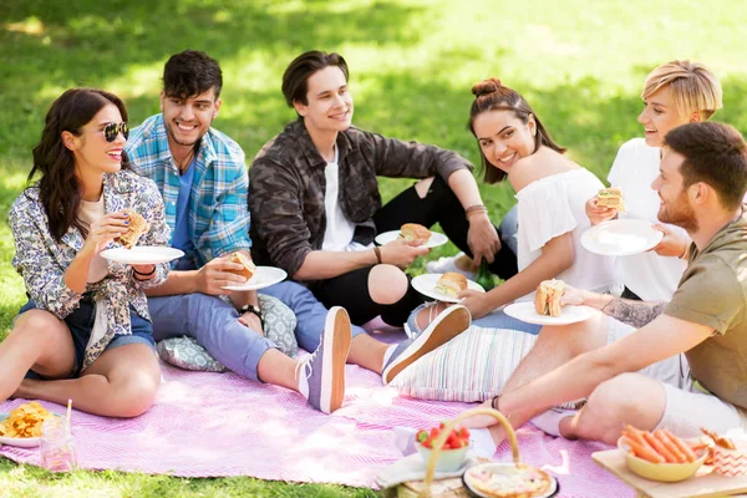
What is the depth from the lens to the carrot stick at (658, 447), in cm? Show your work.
Opposite edges: (647, 431), (674, 463)
Physical size across the line of sight ≈ 13.8 cm
Size in pixels = √((674 − 647)² + (463 − 431)²) = 42 px
Focal length ≈ 1030 px
Distance from the camera = focal length × physical size / size in pixels = 1030 × 13.8 / 42 = 338.4 cm
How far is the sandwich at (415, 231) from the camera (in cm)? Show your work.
Opposite edges: (400, 230), (431, 235)
Physical size across the line of sight ≈ 17.5 cm
Size in pixels = √((431 − 400)² + (235 − 230)²) = 31 px
Distance from the camera = focal length × physical size / size in pixels = 1030 × 17.5 / 31 = 581.5 cm
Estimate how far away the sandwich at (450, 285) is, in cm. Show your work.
Opposite edges: (436, 286), (467, 286)
Physical size across the line of sight ≈ 16.6 cm
Size in pixels = 467 − 436 = 31 px
Distance from the camera = focal length × physical size / size in pixels = 1030 × 16.6 / 31 = 551.5 cm
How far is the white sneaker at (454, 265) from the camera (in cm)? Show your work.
Opposite edges: (427, 263), (477, 271)
Physical size across the line of sight ≈ 30.3 cm
Size in pixels = √((477 − 427)² + (271 − 263)²) = 51 px
Distance from the camera = focal length × physical size / size in pixels = 1030 × 30.3 / 51 = 611.9 cm
